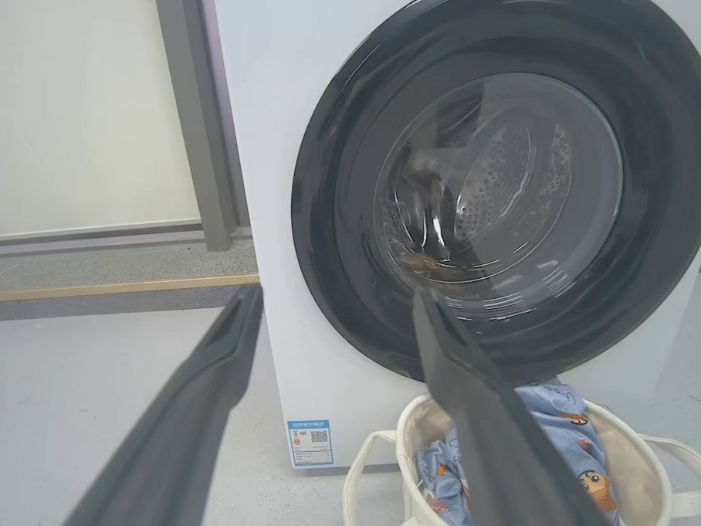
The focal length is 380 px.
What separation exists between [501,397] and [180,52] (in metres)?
1.140

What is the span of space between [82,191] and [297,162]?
118.0 centimetres

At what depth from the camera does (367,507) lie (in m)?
0.581

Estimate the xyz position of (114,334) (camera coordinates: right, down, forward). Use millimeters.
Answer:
(-665, 203, 1068)

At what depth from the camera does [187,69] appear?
0.964 meters

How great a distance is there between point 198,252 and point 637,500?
1185 millimetres

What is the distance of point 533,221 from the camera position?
497 millimetres

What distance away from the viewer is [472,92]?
40.6cm

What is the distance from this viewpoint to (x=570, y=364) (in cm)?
50.0

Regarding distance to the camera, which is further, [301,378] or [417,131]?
[301,378]

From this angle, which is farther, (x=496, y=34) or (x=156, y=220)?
(x=156, y=220)

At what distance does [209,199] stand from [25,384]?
63.1 centimetres

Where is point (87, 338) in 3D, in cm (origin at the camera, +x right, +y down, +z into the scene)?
(-73.3, 21.2, 105.3)

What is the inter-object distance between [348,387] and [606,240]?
391 millimetres

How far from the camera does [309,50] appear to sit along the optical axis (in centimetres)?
37.4

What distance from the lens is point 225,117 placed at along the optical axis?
105.0 cm

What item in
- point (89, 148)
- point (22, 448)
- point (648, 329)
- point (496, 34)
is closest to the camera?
point (496, 34)

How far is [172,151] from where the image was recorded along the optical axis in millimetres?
1185

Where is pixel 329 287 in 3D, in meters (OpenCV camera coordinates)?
(-0.026, 0.030, 0.459)

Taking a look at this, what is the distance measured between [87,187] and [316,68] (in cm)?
118.3

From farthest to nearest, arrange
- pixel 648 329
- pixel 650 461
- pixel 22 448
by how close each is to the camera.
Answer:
1. pixel 22 448
2. pixel 648 329
3. pixel 650 461

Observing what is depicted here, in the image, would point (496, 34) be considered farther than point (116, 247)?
No

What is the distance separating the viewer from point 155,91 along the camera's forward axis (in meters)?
1.103
